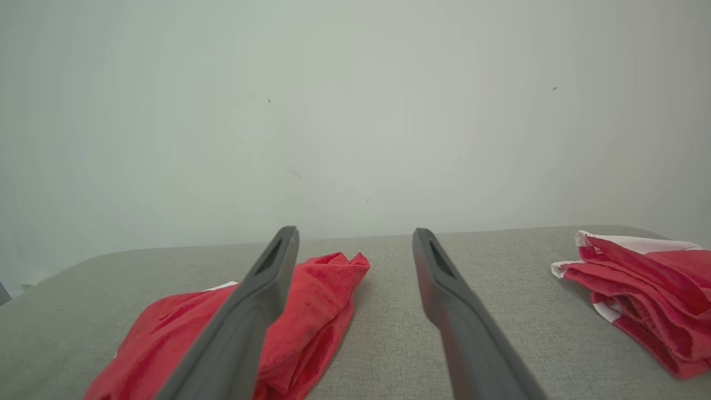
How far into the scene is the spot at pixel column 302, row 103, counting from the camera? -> The spot at pixel column 302, row 103 sits about 61.6cm away.
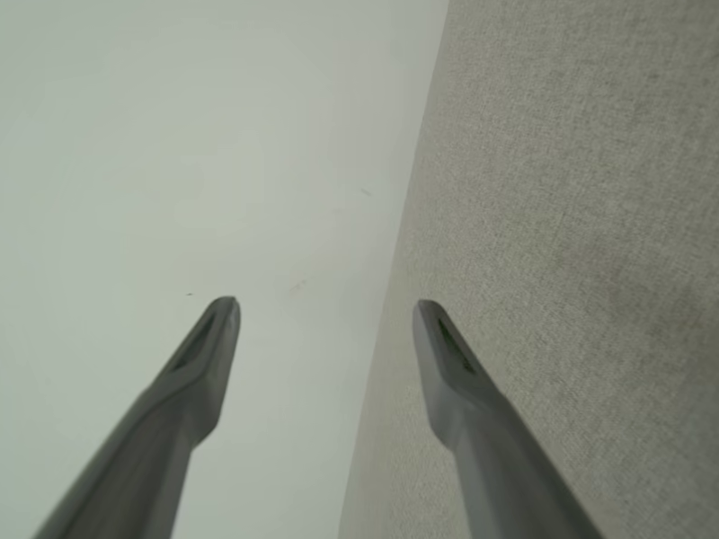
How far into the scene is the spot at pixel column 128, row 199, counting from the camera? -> The spot at pixel column 128, row 199 sits about 58.0cm away.
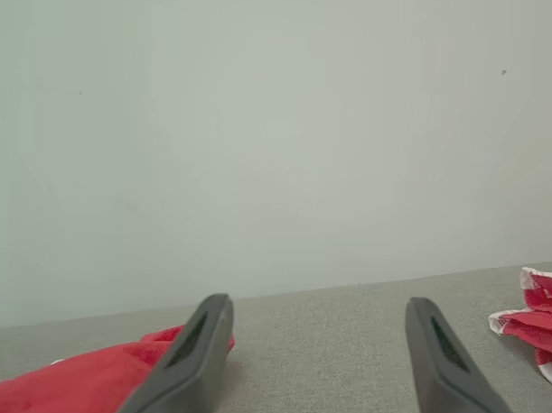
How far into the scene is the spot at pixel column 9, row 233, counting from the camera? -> The spot at pixel column 9, row 233 sits about 70.7cm away.
